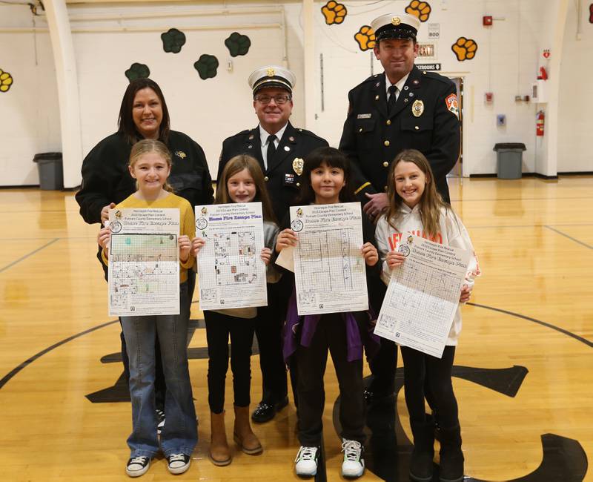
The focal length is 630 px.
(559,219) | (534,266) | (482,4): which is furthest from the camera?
(482,4)

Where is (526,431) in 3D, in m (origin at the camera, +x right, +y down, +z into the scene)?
(1.11, 0.92, 3.05)

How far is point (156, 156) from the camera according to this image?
108 inches

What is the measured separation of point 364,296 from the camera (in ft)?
8.84

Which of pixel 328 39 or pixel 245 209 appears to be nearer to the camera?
pixel 245 209

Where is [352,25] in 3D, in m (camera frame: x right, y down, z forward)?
(1.16, -4.46, 13.13)

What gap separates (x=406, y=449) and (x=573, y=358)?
61.4 inches

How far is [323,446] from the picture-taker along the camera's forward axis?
300 cm

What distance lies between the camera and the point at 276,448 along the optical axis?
2980 mm

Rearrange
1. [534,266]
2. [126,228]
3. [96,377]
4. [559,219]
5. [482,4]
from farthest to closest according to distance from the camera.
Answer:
[482,4] > [559,219] > [534,266] > [96,377] > [126,228]

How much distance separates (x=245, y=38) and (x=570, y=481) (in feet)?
39.5

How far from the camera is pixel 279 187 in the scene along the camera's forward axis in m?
3.14

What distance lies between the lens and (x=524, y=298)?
5.21 metres

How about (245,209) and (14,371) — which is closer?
(245,209)

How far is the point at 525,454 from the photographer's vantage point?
284cm

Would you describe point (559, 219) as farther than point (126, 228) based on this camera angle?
Yes

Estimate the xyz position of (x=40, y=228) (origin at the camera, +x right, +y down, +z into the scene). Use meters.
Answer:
(-3.64, -0.17, 9.00)

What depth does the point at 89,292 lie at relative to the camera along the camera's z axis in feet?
18.9

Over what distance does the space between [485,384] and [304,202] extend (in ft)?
5.35

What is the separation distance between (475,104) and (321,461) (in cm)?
1203

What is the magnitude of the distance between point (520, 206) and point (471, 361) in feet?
21.1

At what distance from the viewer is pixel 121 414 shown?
133 inches

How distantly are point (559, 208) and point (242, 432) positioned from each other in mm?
7821
